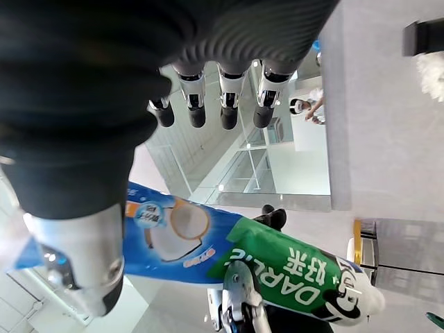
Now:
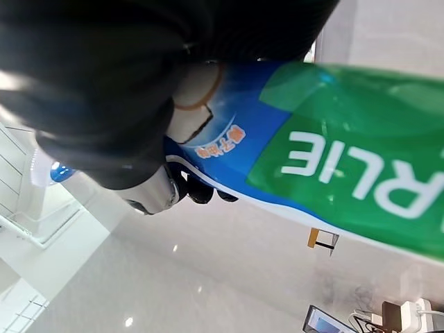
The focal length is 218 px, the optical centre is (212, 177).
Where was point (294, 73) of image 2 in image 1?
moved
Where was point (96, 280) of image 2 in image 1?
out of view
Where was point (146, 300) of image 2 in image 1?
out of view
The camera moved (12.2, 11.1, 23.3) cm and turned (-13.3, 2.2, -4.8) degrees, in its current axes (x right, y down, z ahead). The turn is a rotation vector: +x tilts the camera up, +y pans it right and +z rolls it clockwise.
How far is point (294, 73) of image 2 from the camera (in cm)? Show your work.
Match in image 1: it moved, so can't triangulate
Depth by eye ~ 7.5 cm
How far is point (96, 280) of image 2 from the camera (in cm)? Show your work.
Match in image 1: out of view, so can't triangulate
Depth by eye ~ 133.0 cm
